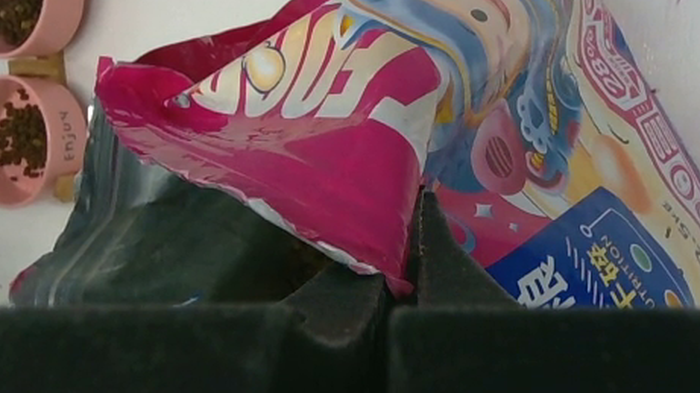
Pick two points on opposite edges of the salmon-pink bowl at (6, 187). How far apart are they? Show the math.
Actual size: about 12.6 cm
Edge pixels: (17, 78), (17, 207)
Size in pixels = 207 - 78 = 129 px
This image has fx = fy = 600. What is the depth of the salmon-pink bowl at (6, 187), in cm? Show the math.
Depth = focal length * actual size / size in pixels = 600 * 12.6 / 129 = 58.6 cm
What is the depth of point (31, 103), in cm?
58.2
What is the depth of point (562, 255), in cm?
19.6
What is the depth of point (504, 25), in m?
0.20
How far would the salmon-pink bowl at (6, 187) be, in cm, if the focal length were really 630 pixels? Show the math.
Depth = focal length * actual size / size in pixels = 630 * 12.6 / 129 = 61.5 cm
